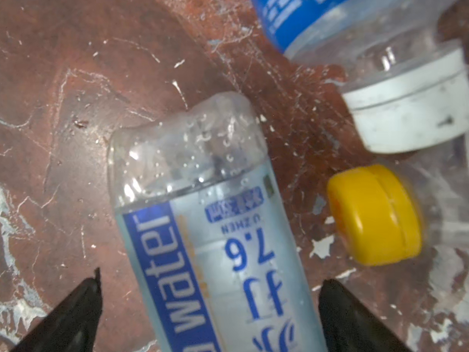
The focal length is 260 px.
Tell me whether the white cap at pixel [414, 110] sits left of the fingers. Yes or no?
No.
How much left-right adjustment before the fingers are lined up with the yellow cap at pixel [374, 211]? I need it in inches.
right by 2.1
